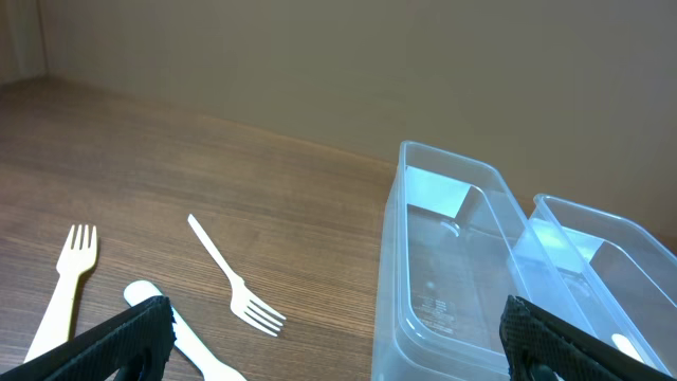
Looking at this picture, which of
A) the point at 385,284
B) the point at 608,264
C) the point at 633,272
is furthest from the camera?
the point at 608,264

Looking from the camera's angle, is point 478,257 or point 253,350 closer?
point 253,350

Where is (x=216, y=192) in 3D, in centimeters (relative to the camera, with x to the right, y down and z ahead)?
(-15.2, 0.0, 42.3)

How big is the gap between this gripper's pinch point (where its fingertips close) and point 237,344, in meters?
0.202

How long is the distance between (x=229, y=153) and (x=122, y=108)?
210 mm

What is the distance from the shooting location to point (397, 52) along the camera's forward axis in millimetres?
539

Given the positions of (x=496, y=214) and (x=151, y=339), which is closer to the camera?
(x=151, y=339)

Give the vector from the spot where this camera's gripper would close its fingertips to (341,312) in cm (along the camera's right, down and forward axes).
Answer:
(0.2, 7.7, 21.8)

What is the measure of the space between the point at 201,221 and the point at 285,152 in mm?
221

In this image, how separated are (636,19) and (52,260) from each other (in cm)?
76.4

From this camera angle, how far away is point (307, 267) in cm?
35.2

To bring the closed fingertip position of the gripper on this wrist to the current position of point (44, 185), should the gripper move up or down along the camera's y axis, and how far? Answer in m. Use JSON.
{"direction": "up", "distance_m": 0.040}

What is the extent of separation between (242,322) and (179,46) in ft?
1.589

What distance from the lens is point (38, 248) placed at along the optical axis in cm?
29.1

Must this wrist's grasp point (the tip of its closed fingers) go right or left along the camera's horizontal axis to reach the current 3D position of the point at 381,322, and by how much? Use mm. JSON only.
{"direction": "right", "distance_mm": 35}

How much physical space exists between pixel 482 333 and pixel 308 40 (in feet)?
1.548

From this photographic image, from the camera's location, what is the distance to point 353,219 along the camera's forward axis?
44.7 cm

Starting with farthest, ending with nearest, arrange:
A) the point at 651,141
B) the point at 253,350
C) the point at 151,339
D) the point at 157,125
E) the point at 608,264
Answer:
the point at 651,141
the point at 157,125
the point at 608,264
the point at 253,350
the point at 151,339

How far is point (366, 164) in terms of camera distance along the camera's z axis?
1.975 ft

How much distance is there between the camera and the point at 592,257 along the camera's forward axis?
1.417 feet

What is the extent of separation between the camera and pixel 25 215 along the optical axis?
31.8 cm

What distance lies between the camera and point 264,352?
0.262 metres

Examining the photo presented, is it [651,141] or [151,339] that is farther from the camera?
[651,141]

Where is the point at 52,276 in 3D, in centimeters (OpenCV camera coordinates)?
(-22.9, 6.8, 27.1)

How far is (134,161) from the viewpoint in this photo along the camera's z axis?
0.435m

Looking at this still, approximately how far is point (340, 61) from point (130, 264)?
0.416 meters

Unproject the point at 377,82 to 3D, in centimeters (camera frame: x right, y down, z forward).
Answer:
(6.2, -18.1, 56.5)
